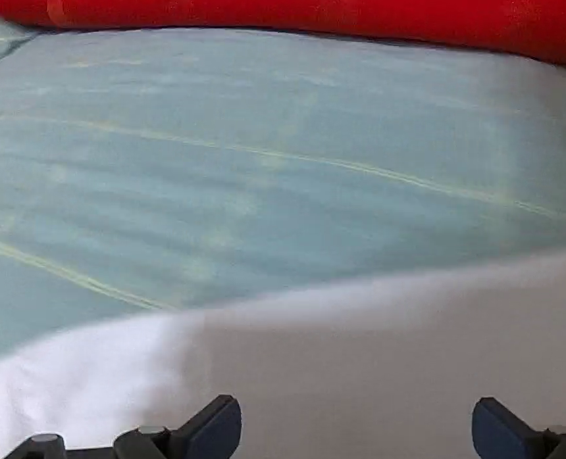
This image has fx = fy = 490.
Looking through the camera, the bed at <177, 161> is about 37.3 centimetres away.
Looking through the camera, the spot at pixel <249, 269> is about 27.4 centimetres away.
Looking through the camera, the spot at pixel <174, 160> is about 37.3 centimetres away.
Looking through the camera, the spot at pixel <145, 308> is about 26.8 centimetres away.
